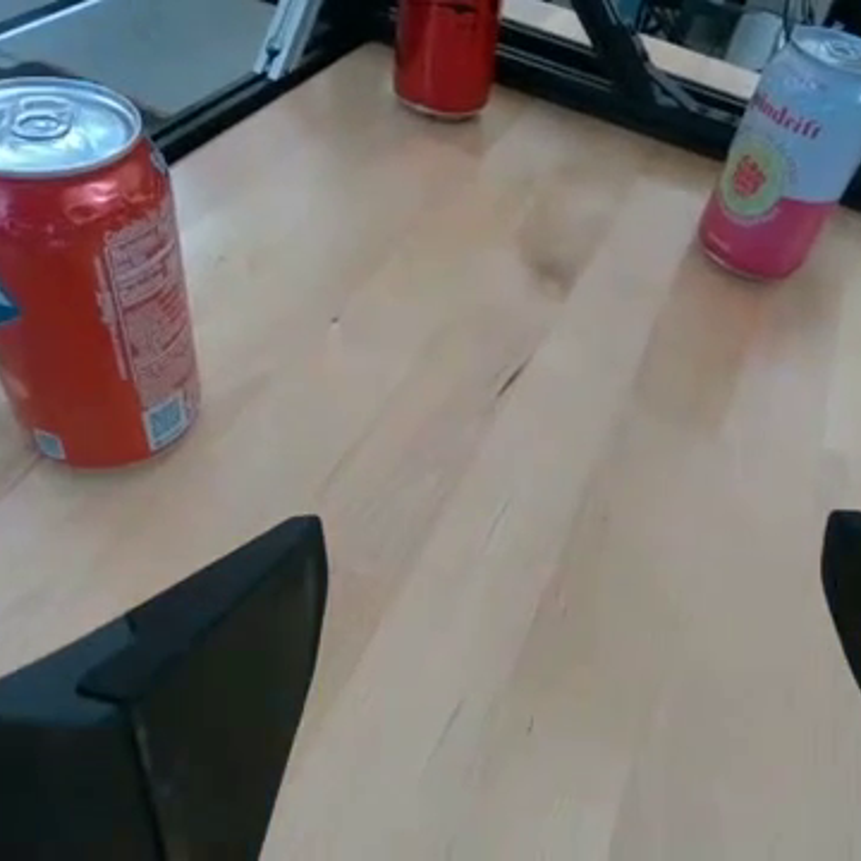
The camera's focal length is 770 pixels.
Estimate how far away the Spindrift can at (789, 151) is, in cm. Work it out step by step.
Actual span ≈ 6.4 cm
Endpoints: (737, 127), (850, 179)
Span in the image = √((850 - 737)² + (179 - 127)²) = 124 px
Depth = focal length · actual span / span in the image = 770 · 6.4 / 124 = 39.7 cm
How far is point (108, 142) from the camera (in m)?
0.212
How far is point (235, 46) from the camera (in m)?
0.522
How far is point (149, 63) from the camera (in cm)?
218.2
